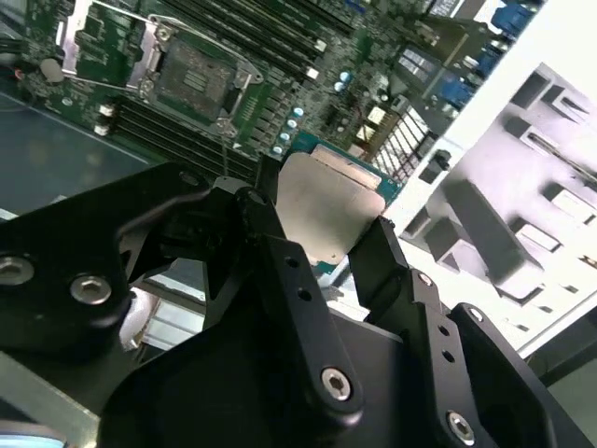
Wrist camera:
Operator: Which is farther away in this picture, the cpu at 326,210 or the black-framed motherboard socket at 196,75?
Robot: black-framed motherboard socket
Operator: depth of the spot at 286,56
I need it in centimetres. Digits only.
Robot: 30.9
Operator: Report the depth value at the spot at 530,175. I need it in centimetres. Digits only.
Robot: 37.0
